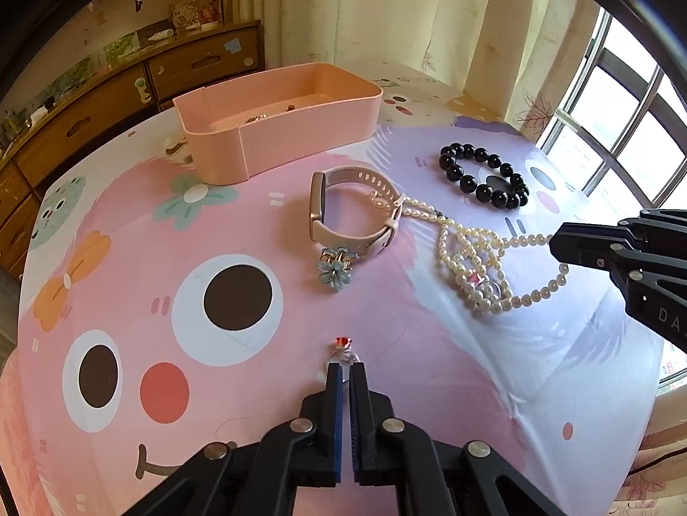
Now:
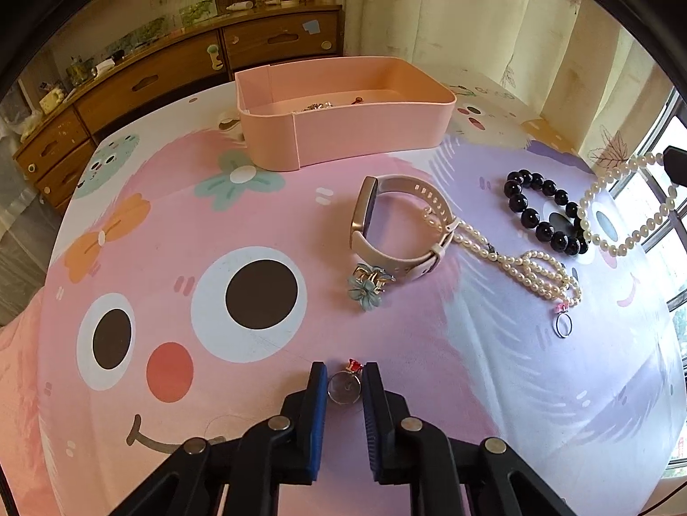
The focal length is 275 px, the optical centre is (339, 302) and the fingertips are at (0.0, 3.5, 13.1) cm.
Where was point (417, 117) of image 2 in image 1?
[348, 114]
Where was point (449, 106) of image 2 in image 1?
[377, 98]
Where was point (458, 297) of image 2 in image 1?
[418, 263]
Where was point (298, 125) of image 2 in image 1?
[243, 137]
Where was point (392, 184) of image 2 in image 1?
[337, 176]
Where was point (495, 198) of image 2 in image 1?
[432, 173]
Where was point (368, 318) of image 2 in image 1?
[342, 296]
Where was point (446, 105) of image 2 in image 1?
[374, 98]
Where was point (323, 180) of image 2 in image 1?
[273, 185]
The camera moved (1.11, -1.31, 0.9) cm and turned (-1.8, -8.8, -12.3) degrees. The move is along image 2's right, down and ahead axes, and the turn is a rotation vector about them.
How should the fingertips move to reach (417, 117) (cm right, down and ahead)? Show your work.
Match in image 1: (348, 114)
Lens distortion: too large to triangulate
Estimated depth ≈ 16.5 cm
Right of the camera ≈ 5.8 cm
Down from the camera ≈ -13.8 cm
Offset = (right, down, depth) - fingertips = (5.8, -13.8, 16.5) - (0.0, 3.5, 13.1) = (5.8, -17.3, 3.4) cm
Between the fingers? no
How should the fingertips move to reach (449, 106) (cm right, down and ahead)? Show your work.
Match in image 1: (377, 98)
Lens distortion: too large to triangulate
Estimated depth ≈ 15.9 cm
Right of the camera ≈ 8.5 cm
Down from the camera ≈ -15.2 cm
Offset = (right, down, depth) - fingertips = (8.5, -15.2, 15.9) - (0.0, 3.5, 13.1) = (8.5, -18.7, 2.8) cm
Between the fingers? no
